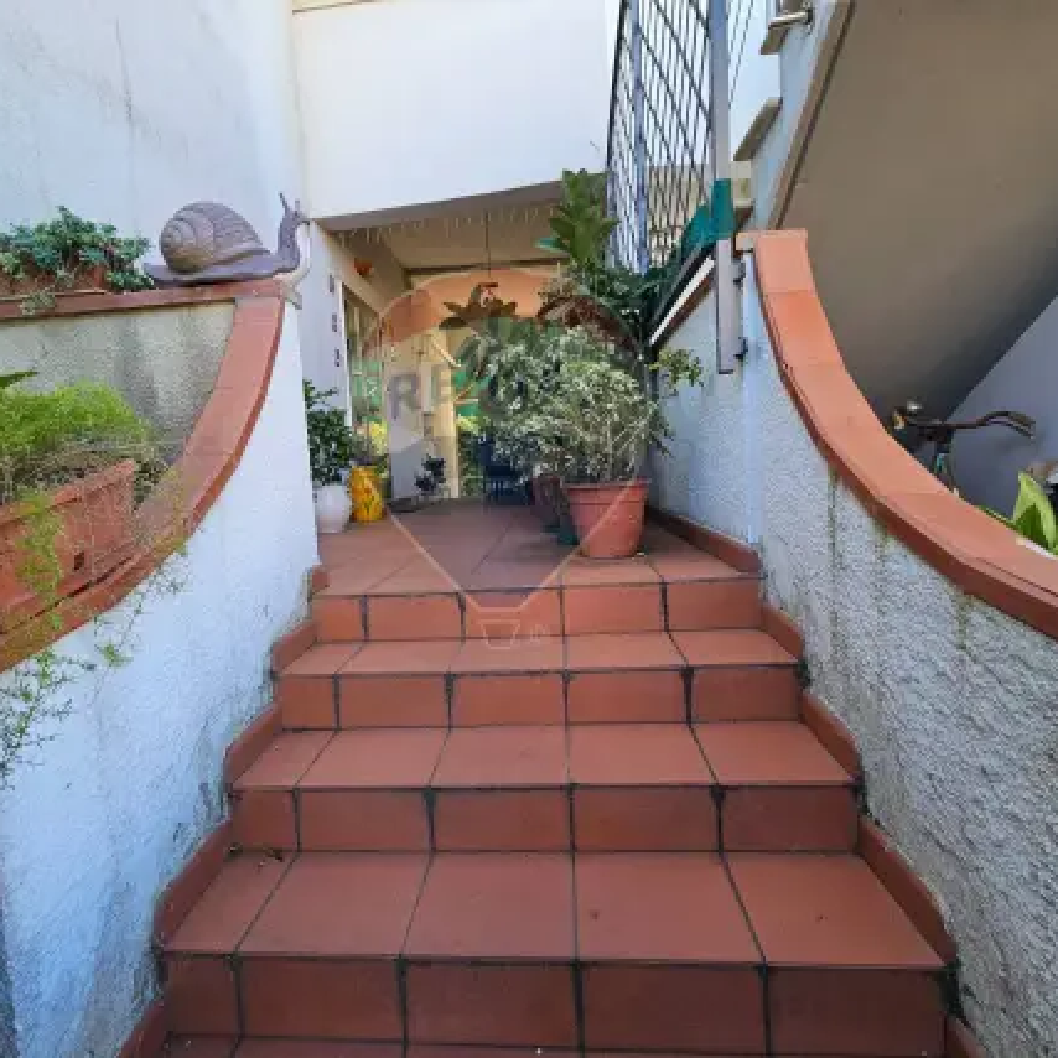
Query: How far does the terracotta tiled step at [548, 791] sit from the large plant pot at [11, 556]? Give it in m. Answer in a sentence.
Result: They're about 1.14 metres apart.
Query: Could you tell me how long the terracotta tiled step at [548, 791] is in the real world? Give it in m. Tell me briefly.
Result: Roughly 1.36 metres at its longest.
Query: What's the biggest dimension of the snail ornament at [229, 249]? Give it in m. Answer in a sentence.
Result: I make the snail ornament at [229, 249] about 0.43 metres.
Query: How much distance separates the camera from the snail shell at [206, 239]? Give it in m. Tell me briefly.
Result: About 2.34 metres.
